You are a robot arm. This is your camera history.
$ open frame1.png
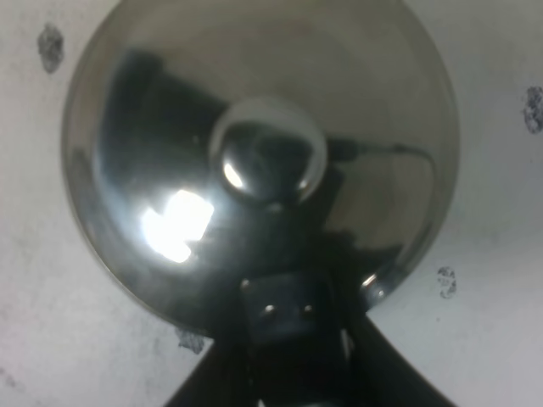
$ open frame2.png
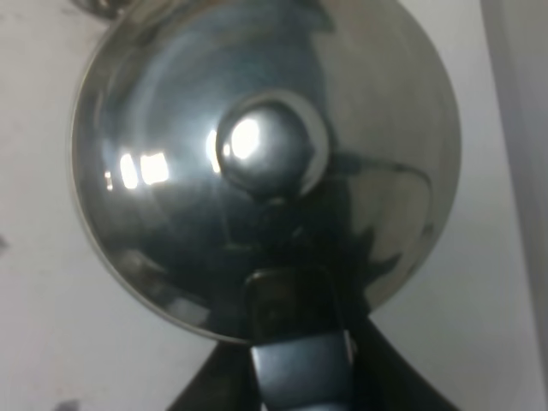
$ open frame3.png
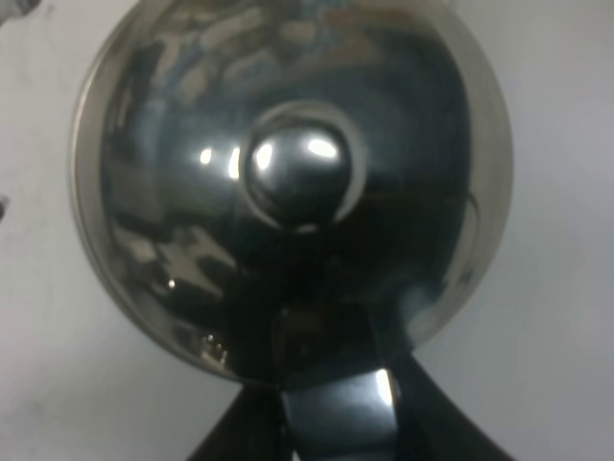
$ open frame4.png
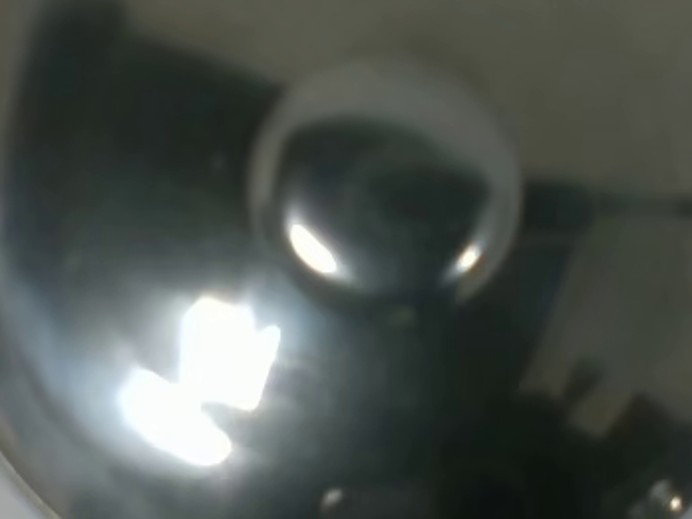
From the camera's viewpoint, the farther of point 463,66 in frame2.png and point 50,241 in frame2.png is point 463,66 in frame2.png.
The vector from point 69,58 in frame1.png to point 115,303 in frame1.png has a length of 3.5 inches.
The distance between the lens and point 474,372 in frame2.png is 12.2 inches.
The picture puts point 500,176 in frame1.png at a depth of 7.2 inches.
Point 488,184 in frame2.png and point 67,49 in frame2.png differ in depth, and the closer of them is point 67,49 in frame2.png.
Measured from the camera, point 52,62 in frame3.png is 7.3 inches away.
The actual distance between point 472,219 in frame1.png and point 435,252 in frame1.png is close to 0.7 inches.
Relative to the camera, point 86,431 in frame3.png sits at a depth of 8.7 inches.
